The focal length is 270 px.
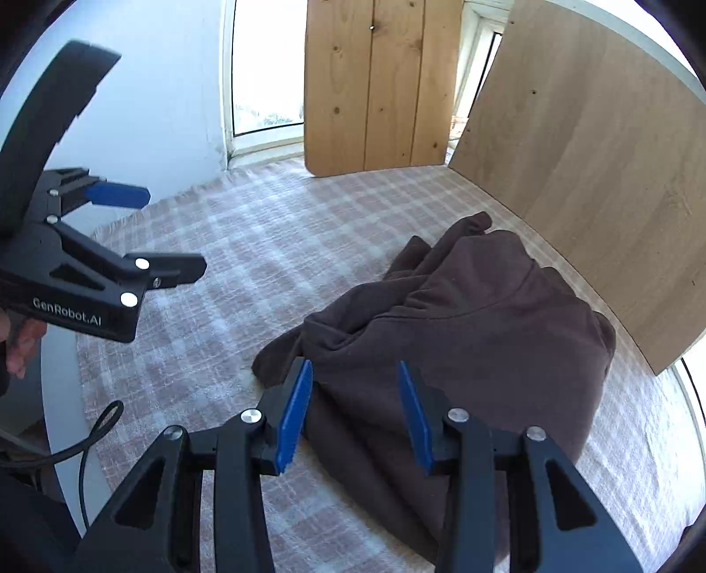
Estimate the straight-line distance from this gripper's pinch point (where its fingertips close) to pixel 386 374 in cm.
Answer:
4.2

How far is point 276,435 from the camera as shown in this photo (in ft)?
0.224

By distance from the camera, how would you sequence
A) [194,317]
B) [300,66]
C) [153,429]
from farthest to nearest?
[300,66] > [194,317] > [153,429]

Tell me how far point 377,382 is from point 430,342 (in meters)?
0.043

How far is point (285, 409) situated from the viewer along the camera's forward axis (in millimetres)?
79

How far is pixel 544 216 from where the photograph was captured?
1.134ft

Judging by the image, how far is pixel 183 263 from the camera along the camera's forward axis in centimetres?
12.2

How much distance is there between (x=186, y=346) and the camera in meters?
0.185

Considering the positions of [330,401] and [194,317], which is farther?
[194,317]

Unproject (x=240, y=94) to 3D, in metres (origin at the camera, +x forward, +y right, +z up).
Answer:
(0.295, -0.166, 0.290)

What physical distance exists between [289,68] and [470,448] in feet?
1.581

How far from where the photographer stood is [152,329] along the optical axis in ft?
0.608

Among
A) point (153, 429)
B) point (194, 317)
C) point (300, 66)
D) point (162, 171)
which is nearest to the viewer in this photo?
point (153, 429)

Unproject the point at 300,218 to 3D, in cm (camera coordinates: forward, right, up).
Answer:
(29.4, -5.9, 8.2)

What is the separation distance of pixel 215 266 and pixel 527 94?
0.504m

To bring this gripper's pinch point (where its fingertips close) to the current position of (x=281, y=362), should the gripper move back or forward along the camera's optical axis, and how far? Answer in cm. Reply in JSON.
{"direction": "forward", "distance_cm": 4.4}

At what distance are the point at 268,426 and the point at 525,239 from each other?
0.431 meters

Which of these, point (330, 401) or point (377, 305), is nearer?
point (330, 401)

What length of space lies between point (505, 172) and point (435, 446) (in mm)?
455

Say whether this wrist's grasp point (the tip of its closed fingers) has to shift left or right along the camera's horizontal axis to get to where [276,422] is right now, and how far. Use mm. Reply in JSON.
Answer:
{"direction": "left", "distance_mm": 24}

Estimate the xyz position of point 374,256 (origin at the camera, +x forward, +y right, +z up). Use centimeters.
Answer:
(27.6, 2.2, 3.5)

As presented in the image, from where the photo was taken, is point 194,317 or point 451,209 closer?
point 194,317

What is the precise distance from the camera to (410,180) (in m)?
0.390

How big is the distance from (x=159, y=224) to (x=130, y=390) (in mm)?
202

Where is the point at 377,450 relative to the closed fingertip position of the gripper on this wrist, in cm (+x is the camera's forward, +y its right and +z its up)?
(1.0, 1.4, -5.8)

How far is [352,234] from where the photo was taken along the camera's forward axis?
0.952ft

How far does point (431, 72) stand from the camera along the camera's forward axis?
0.307 m
